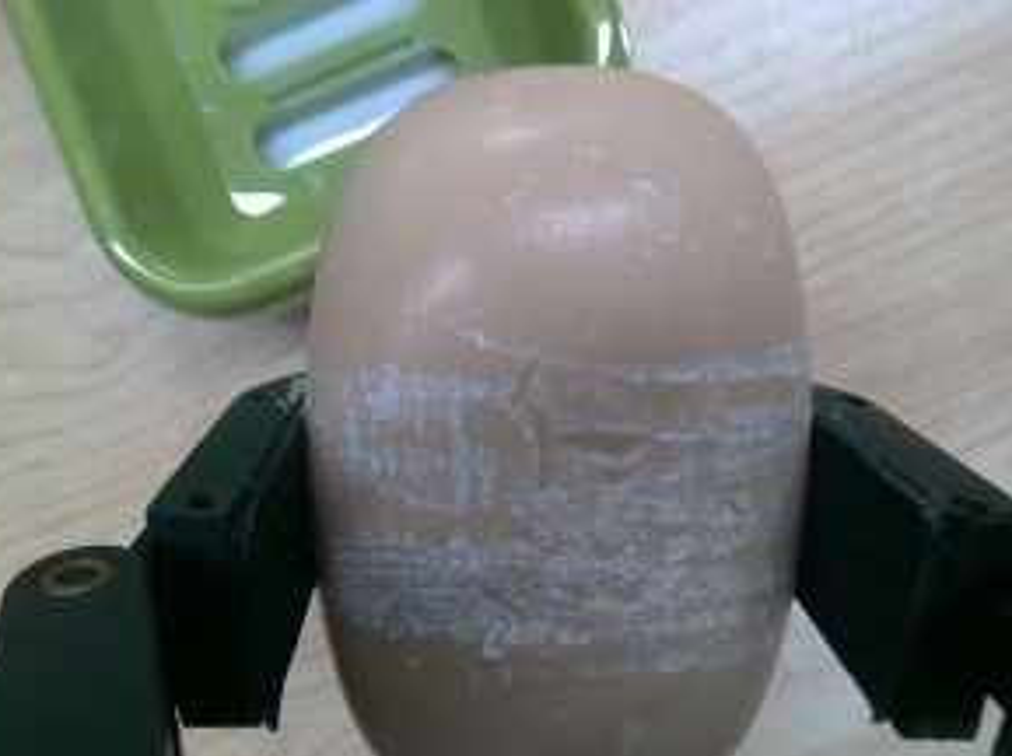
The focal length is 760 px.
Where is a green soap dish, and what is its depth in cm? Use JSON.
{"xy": [215, 99], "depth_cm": 14.8}
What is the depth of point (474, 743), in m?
0.076
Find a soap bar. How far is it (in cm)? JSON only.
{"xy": [558, 355], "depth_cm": 6.5}
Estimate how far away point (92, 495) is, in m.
0.173
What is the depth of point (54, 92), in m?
0.120
